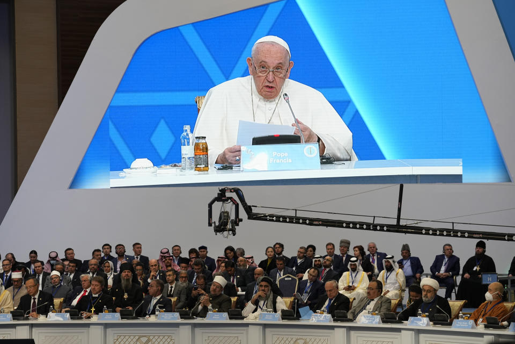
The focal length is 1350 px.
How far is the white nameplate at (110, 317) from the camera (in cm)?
1330.5
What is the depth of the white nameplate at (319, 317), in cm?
1266.4
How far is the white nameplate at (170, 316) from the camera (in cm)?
1318.4
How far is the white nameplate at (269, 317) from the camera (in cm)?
1290.6
